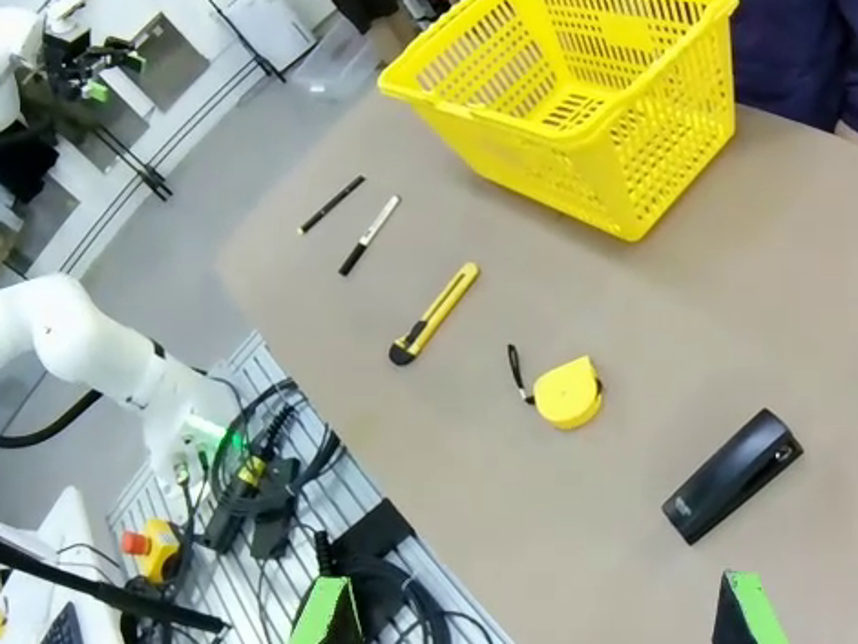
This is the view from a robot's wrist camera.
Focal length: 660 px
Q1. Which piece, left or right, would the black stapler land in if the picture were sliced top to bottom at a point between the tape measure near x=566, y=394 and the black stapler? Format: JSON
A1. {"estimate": "right"}

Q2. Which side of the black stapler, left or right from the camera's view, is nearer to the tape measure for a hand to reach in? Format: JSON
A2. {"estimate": "left"}

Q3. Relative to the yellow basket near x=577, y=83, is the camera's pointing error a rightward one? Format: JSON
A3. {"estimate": "no"}

